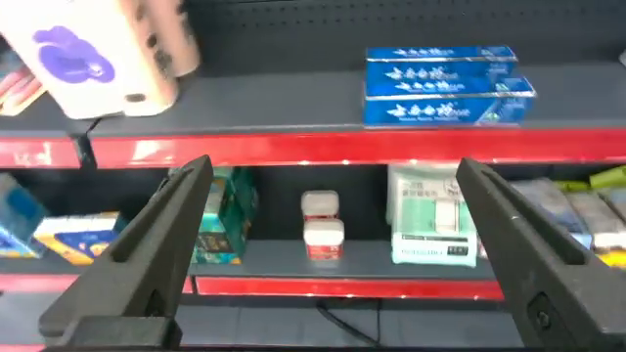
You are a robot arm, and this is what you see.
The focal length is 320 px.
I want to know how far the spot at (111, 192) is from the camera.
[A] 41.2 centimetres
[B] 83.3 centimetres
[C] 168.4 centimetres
B
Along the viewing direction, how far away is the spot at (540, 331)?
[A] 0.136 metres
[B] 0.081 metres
B
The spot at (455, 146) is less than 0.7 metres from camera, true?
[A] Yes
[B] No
A
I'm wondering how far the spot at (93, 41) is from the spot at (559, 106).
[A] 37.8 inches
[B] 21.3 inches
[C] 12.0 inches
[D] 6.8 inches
B
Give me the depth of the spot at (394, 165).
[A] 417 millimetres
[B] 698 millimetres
B
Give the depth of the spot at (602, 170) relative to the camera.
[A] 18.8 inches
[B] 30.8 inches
B
